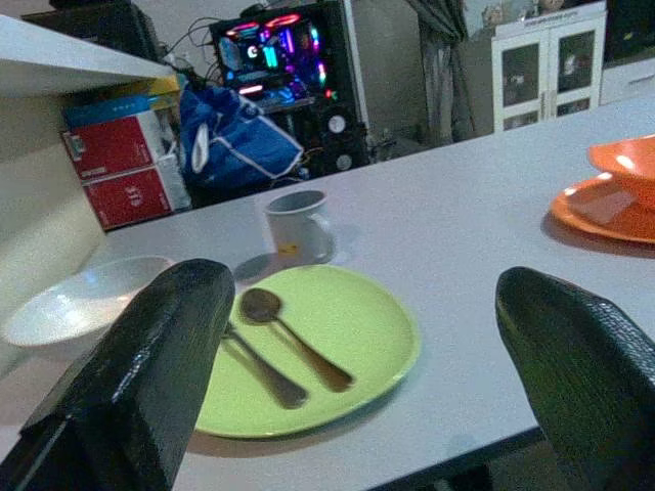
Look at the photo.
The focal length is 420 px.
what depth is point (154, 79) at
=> 912 mm
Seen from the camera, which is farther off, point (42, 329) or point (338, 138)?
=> point (338, 138)
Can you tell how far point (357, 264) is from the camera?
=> 489 mm
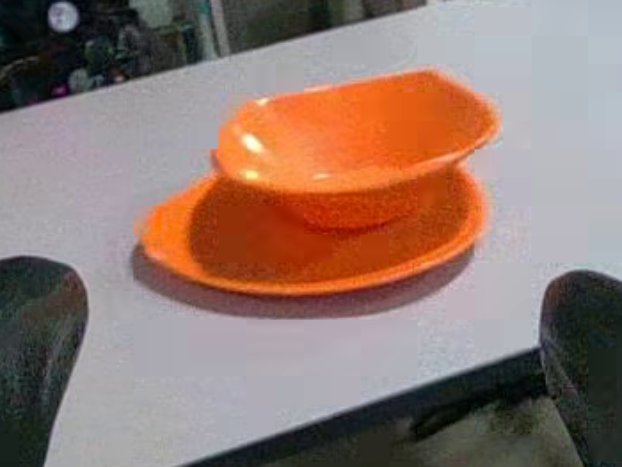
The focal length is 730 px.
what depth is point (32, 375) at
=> 81 mm
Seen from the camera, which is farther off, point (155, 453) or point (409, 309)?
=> point (409, 309)
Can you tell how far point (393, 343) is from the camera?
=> 352 mm
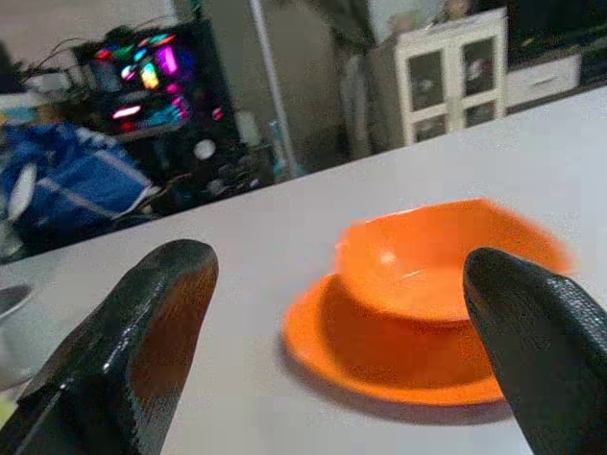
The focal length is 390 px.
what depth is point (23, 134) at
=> 816 mm
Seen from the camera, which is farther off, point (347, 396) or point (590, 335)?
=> point (347, 396)
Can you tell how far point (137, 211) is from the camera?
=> 872 mm
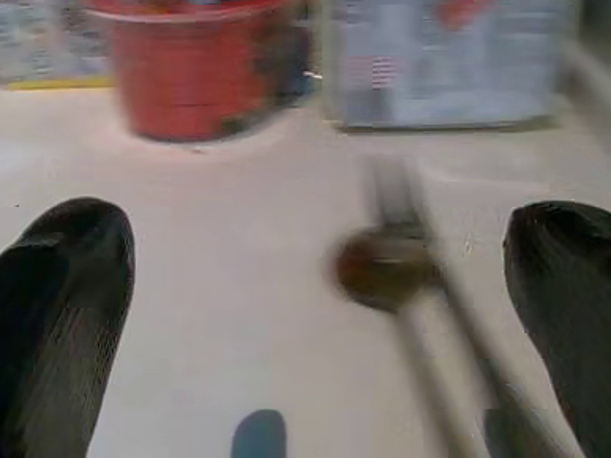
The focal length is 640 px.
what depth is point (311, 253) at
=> 282 mm
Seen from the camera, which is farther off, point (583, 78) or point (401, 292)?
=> point (583, 78)
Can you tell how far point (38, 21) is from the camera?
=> 461 mm
